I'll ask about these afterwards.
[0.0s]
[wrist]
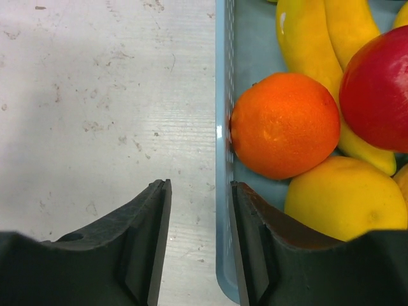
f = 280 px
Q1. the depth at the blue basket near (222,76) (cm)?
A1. 16.8 cm

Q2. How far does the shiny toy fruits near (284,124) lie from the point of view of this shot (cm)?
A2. 16.5 cm

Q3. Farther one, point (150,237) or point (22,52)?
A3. Point (22,52)

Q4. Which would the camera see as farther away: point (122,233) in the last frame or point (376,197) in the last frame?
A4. Point (376,197) in the last frame

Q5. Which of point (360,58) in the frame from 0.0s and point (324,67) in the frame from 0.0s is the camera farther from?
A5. Point (324,67) in the frame from 0.0s

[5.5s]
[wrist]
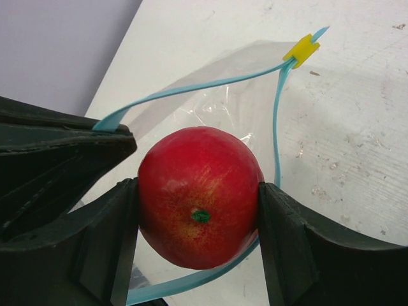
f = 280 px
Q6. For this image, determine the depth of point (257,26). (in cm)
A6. 38.2 cm

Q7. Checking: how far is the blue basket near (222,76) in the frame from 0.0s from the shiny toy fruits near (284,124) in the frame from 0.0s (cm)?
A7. 4.7 cm

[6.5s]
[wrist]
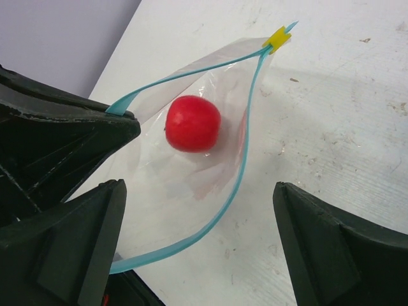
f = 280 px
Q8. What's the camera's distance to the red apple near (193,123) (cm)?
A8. 34.1 cm

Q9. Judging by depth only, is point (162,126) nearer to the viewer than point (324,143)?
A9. No

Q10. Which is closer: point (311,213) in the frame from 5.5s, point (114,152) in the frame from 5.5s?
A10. Point (311,213) in the frame from 5.5s

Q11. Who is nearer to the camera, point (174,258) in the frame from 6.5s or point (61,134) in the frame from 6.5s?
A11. Point (61,134) in the frame from 6.5s

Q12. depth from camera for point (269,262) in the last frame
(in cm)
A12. 31.8 cm

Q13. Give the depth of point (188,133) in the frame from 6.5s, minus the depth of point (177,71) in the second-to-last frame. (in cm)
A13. -10.6 cm

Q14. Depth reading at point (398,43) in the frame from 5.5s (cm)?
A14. 28.2 cm

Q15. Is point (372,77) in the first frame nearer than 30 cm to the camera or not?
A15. Yes

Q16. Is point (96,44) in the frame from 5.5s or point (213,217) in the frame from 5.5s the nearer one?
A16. Point (213,217) in the frame from 5.5s

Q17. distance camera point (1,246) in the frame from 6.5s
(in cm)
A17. 6.0 cm

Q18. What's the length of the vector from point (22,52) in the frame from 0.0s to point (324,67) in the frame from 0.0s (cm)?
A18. 29.3 cm

